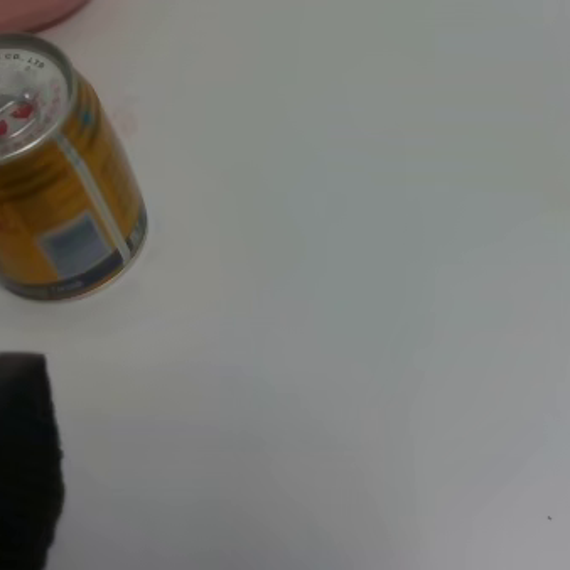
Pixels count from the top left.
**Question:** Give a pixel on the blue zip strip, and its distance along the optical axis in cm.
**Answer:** not visible

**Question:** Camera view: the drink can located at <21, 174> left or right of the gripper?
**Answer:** left

